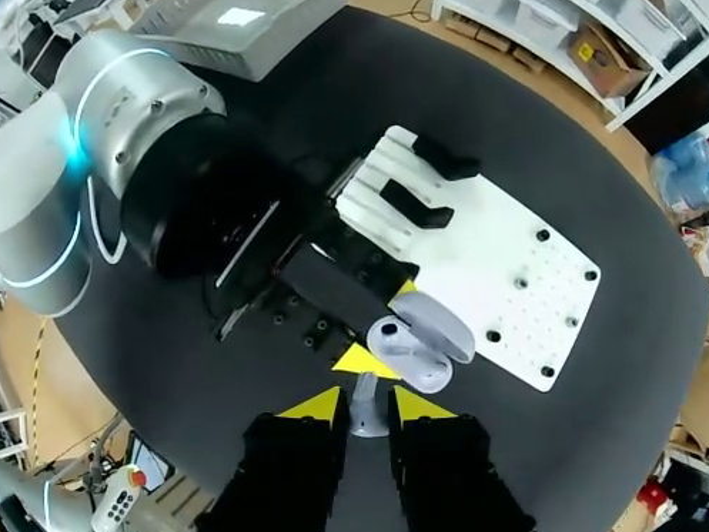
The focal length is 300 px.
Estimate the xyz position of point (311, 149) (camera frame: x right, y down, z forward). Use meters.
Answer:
(-0.048, -0.127, 0.309)

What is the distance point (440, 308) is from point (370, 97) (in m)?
0.281

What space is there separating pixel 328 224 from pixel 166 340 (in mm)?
256

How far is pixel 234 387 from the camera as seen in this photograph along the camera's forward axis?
0.902 ft

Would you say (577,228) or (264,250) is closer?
(264,250)

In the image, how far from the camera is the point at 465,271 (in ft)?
0.904

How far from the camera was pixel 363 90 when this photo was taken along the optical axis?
317 mm

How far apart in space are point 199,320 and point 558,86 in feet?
5.954

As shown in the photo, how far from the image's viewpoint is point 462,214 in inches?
11.13

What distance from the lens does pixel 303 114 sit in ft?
1.037

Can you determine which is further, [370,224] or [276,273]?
[370,224]

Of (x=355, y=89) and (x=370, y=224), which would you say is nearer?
(x=370, y=224)

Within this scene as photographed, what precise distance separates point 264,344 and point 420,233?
0.185 metres

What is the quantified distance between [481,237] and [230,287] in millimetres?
233

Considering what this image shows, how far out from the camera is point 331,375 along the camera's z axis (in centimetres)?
27.5

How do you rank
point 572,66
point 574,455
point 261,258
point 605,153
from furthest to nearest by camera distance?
point 572,66, point 605,153, point 574,455, point 261,258

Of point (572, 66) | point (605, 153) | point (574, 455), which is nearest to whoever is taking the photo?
point (574, 455)

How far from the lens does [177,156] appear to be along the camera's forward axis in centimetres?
8.8

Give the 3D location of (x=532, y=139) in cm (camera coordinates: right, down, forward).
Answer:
(21.4, -16.0, 29.9)

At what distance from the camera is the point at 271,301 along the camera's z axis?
0.528 ft

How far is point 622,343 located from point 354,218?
363 mm

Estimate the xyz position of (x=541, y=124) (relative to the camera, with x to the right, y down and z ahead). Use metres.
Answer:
(0.234, -0.186, 0.302)

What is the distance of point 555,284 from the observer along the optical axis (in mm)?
268
